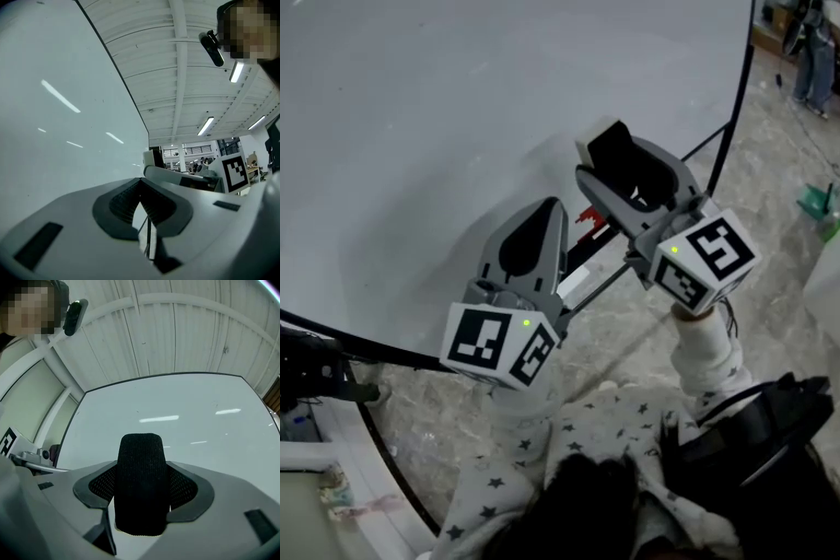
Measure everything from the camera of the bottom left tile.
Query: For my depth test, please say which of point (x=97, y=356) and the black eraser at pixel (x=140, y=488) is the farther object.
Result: point (x=97, y=356)
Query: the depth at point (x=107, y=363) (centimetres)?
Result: 126.8 cm
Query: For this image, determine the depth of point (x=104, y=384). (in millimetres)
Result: 1612 mm
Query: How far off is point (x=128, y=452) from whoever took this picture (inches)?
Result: 3.8 in
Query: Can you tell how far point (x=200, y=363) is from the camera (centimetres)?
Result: 113.1 cm
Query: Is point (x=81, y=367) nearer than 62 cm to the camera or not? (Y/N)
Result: N
